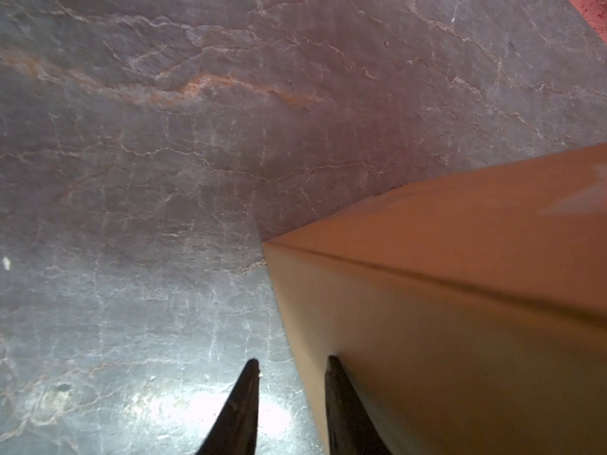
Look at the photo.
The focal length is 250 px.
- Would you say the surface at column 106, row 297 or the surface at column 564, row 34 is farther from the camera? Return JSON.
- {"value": "surface at column 564, row 34"}
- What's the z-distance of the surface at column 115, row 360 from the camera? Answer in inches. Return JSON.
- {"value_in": 5.3}
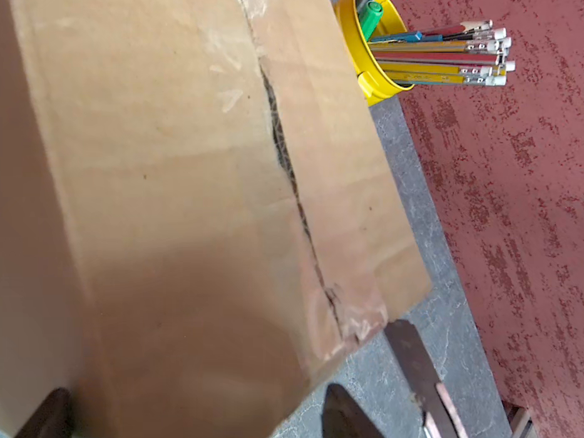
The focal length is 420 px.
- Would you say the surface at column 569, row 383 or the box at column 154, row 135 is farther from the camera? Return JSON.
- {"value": "surface at column 569, row 383"}
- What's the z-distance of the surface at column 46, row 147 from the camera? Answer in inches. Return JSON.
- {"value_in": 2.8}
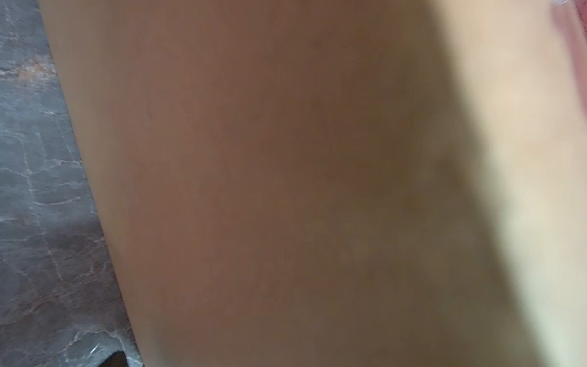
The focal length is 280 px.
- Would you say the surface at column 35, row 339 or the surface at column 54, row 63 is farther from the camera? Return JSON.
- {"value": "surface at column 54, row 63"}
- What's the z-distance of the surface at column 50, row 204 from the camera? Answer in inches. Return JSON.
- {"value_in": 5.0}
